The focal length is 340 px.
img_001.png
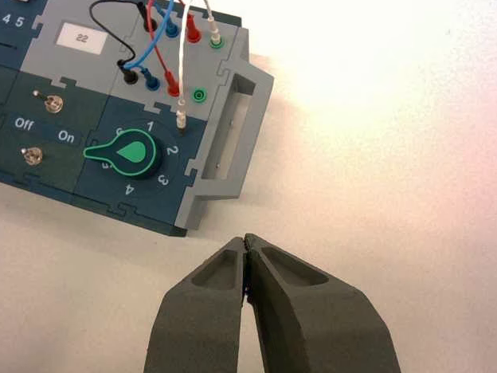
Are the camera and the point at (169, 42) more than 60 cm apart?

no

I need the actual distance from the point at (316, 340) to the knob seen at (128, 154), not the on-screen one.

approx. 25.2 cm

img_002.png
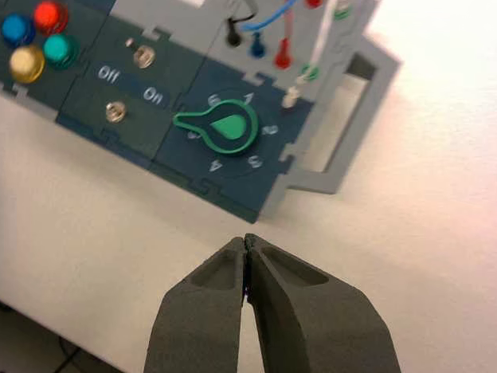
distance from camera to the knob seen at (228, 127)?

approx. 26.0 cm

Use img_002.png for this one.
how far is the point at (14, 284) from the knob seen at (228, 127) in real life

approx. 32.5 cm

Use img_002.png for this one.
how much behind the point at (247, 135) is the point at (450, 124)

approx. 9.6 cm

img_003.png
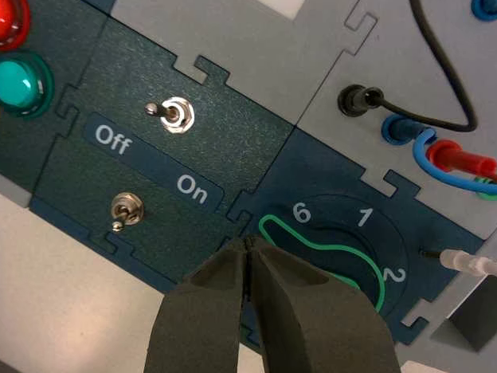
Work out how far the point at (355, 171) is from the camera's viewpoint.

approx. 15.7 cm

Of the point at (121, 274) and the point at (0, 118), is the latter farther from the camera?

no

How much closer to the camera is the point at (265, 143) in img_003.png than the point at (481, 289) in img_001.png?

21.7 cm

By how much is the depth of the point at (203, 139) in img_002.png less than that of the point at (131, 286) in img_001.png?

9.4 cm

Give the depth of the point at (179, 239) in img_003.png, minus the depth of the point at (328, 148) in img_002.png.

-19.0 cm

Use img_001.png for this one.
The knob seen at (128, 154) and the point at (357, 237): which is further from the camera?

the point at (357, 237)

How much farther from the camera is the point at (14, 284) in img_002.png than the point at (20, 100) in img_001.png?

5.8 cm

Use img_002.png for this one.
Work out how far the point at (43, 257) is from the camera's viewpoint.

approx. 37.4 cm

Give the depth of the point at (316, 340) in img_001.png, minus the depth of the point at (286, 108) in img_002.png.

-20.8 cm

